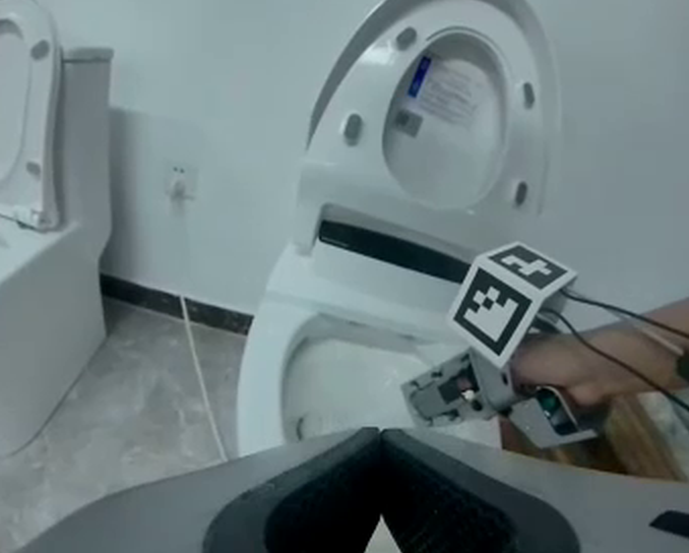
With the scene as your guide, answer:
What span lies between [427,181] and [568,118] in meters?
0.405

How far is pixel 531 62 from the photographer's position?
16.97 inches

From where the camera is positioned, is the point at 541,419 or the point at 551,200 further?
the point at 551,200

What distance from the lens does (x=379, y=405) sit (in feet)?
1.902

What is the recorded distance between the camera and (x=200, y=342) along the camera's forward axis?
33.88 inches

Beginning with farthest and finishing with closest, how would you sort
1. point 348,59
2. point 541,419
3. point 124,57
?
point 124,57, point 348,59, point 541,419

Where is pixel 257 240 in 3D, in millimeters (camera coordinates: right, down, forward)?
(-218, -89, 754)

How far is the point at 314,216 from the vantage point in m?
0.481

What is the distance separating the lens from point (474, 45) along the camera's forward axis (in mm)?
430

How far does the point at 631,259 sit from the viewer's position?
2.410 ft

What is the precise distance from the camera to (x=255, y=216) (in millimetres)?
719

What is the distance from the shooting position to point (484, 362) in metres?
0.223

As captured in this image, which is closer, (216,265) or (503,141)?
(503,141)

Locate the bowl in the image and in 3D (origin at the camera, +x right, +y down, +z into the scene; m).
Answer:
(324,371), at (-0.040, 0.179, 0.566)

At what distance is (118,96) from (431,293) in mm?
807

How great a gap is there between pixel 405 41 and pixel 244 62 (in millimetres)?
331

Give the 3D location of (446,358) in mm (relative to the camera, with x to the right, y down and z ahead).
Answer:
(181, 148, 520)

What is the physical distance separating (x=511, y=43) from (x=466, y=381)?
1.874 ft
